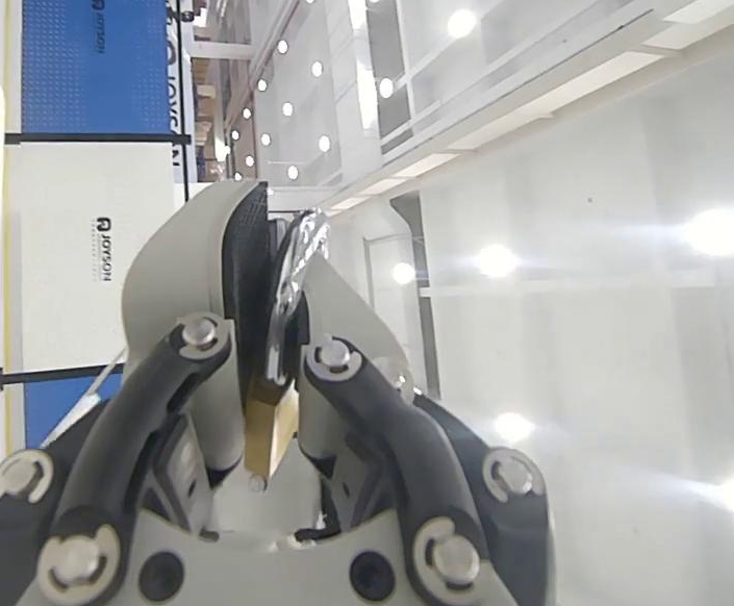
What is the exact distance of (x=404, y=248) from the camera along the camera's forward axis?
8830 mm

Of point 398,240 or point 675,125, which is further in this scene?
point 398,240

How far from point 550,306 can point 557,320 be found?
7.99 inches

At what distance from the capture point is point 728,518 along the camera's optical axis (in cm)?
625.3

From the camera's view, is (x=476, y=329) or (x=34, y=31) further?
(x=476, y=329)

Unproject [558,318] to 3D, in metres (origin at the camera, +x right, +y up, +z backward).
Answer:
(2.598, -0.182, -7.414)

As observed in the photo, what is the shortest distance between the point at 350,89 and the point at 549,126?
3.02m

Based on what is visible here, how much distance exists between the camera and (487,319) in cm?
811.5

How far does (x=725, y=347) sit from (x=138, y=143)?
641.4cm

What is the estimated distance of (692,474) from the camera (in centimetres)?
647.1

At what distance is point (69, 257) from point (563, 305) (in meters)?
6.39

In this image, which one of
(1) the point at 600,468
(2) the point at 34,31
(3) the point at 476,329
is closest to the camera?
(2) the point at 34,31

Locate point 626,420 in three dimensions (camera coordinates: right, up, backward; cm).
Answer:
(318.7, -142.8, -694.2)

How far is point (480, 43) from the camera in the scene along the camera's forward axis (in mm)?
6641

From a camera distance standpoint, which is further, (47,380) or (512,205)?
(512,205)

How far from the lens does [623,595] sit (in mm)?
7206

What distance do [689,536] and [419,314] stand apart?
4447 millimetres

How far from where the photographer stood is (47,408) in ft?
8.94

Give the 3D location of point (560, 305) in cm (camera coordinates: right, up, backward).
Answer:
(262.0, -1.1, -737.3)

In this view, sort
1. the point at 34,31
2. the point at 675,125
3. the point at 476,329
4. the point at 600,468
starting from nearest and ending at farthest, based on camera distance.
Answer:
the point at 34,31
the point at 675,125
the point at 600,468
the point at 476,329

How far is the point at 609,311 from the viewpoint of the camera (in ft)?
22.80

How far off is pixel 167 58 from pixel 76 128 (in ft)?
2.43

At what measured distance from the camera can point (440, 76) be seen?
23.247ft
